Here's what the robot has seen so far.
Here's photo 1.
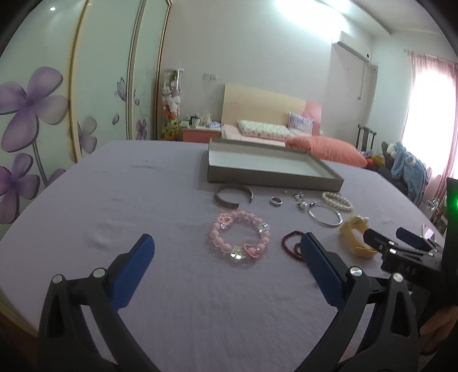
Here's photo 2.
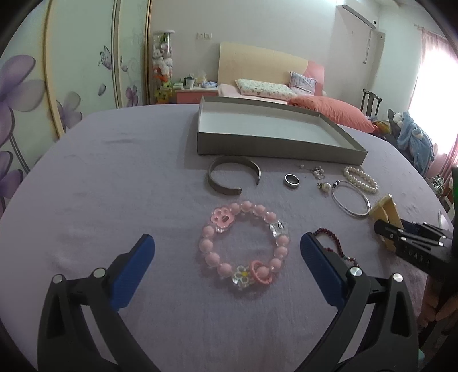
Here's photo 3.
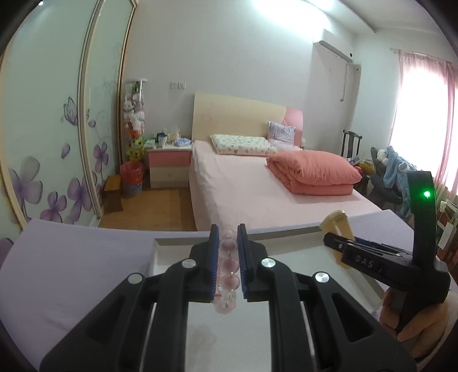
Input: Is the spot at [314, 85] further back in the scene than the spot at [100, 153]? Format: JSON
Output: {"value": true}
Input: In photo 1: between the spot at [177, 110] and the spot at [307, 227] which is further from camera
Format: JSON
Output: {"value": "spot at [177, 110]"}
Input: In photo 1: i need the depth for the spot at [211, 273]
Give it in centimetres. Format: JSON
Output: {"value_cm": 17.1}
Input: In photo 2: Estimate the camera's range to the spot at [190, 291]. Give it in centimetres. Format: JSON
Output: {"value_cm": 11.5}
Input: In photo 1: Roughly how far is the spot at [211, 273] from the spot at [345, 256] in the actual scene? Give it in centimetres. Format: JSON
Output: {"value_cm": 19.1}
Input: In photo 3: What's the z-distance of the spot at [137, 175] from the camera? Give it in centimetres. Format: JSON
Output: {"value_cm": 158.0}
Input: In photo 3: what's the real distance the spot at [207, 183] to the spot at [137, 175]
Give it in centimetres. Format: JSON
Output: {"value_cm": 87.6}
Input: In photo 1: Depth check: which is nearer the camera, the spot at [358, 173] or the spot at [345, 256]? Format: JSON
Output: {"value": "spot at [345, 256]"}
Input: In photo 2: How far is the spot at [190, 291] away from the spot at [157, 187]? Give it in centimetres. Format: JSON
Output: {"value_cm": 12.2}
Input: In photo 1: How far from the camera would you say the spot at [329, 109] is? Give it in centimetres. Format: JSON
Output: {"value_cm": 228.6}
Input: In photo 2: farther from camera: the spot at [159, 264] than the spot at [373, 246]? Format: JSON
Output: {"value": false}
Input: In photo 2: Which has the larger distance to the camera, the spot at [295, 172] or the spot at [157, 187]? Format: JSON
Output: {"value": "spot at [295, 172]"}
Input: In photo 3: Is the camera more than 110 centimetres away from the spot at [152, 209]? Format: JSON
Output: {"value": true}
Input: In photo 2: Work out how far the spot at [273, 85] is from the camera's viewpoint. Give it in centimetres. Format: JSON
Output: {"value_cm": 182.4}
